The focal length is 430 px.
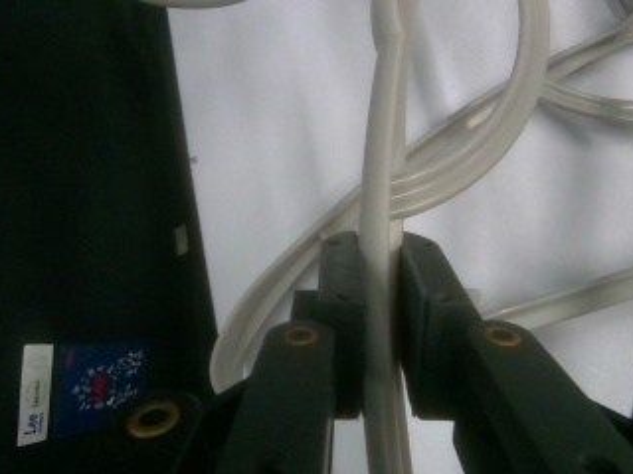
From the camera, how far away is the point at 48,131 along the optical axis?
241 mm

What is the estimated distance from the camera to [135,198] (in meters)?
0.256

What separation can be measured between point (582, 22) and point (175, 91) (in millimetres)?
186

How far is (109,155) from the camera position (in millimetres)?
251

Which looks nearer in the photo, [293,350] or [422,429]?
[293,350]

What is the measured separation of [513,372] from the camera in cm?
5.9

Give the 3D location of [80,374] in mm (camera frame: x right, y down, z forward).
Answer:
(-126, 73, 234)

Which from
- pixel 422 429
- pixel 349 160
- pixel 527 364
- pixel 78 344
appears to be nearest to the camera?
pixel 527 364

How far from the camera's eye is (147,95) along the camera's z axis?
0.257 metres

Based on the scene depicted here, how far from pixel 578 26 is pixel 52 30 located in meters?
0.278

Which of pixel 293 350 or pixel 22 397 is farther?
pixel 22 397

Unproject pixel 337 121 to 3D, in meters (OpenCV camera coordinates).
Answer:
(0.009, -0.052, 0.191)

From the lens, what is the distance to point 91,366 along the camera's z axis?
0.237m

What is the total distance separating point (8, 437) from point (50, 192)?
12.5 cm

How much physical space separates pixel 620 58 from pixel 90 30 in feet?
0.916

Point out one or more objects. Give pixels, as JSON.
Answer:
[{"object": "smooth grey hanger", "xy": [390, 149]}]

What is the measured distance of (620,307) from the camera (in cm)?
16.2

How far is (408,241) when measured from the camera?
104 mm
